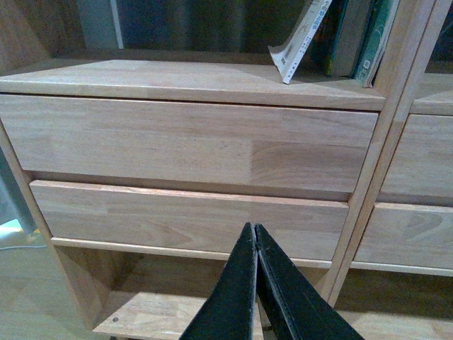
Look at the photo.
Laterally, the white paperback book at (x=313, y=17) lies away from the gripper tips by 0.110 metres right.
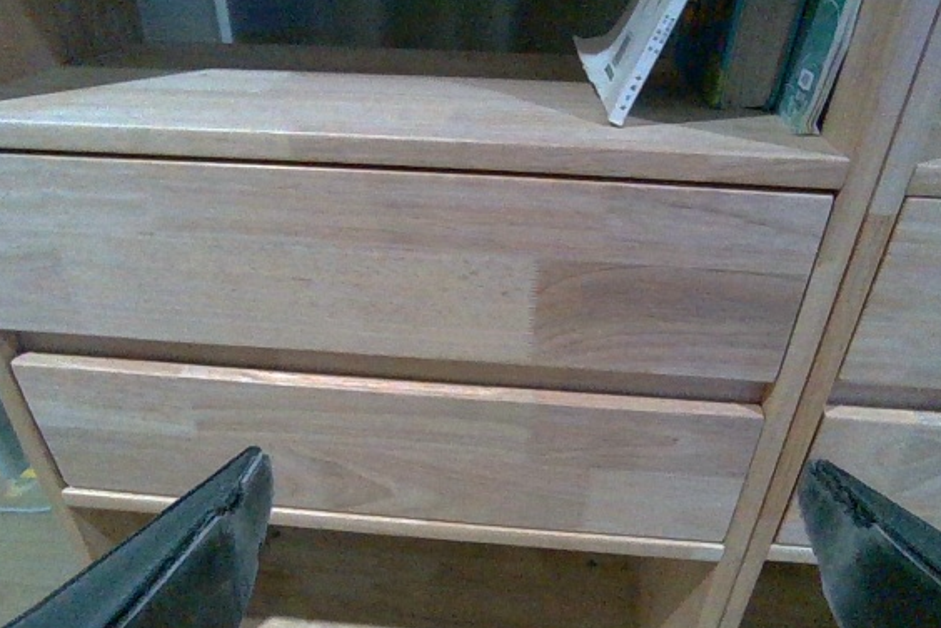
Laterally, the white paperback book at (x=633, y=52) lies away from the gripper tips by 0.091 metres right.
